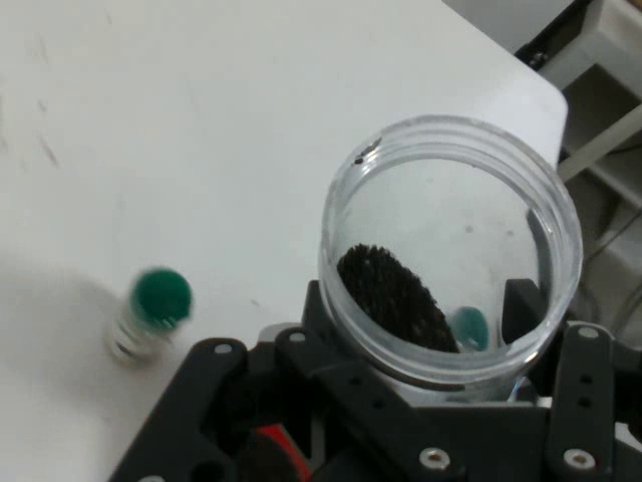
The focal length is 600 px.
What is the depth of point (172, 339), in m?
0.460
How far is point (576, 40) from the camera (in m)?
1.156
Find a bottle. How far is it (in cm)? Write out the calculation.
Pixel: (156, 305)
Endpoints: (124, 302), (173, 330)
Span in the image = √((173 − 124)² + (330 − 302)²) = 56 px
True span ≈ 3.4 cm
Distance = focal length × true span / span in the image = 600 × 3.4 / 56 = 36.4 cm
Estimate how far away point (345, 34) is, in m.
0.680
